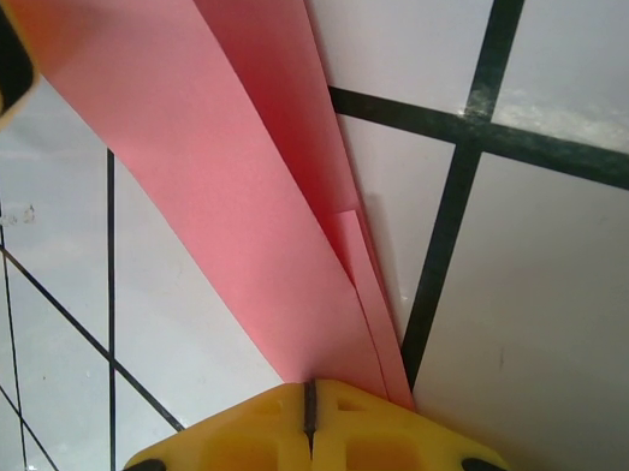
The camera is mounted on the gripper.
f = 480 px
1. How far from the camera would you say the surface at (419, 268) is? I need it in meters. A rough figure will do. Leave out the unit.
0.08
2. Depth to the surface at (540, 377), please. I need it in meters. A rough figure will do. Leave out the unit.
0.07
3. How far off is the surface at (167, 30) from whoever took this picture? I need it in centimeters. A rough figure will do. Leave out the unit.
8
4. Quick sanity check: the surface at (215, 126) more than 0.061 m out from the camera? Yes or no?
Yes
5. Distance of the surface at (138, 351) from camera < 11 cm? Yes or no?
No
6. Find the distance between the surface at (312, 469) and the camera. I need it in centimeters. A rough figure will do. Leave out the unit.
6
